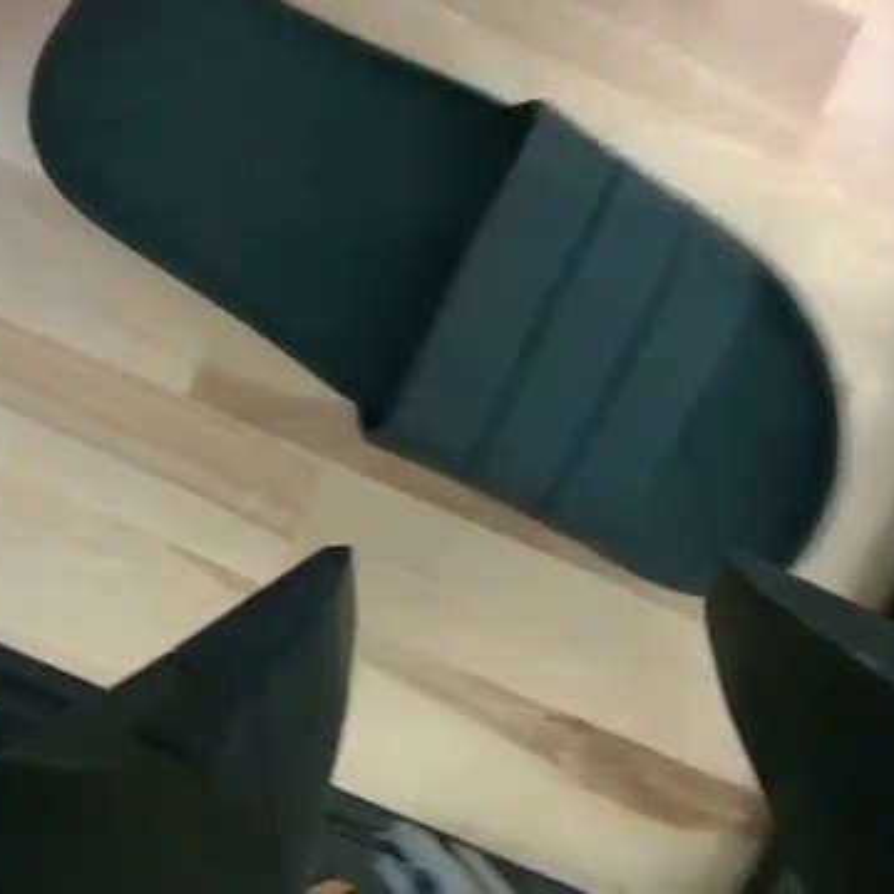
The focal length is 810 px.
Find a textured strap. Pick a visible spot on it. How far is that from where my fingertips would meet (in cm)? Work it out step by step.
Where the fingertips would meet: at (556, 582), depth ≈ 10.9 cm
Textured strap: at (592, 309), depth ≈ 18.1 cm
Forward = object depth − fingertip depth = 18.1 − 10.9 = 7.2 cm
Right of the fingertips ≈ 1.5 cm
Down from the fingertips ≈ -4.9 cm
Distance = √(forward² + right² + down²) = √(7.2² + 1.5² + (-4.9)²) = 8.8 cm
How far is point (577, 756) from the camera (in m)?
0.253
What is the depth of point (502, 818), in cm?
25.5
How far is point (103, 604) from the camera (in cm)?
25.1
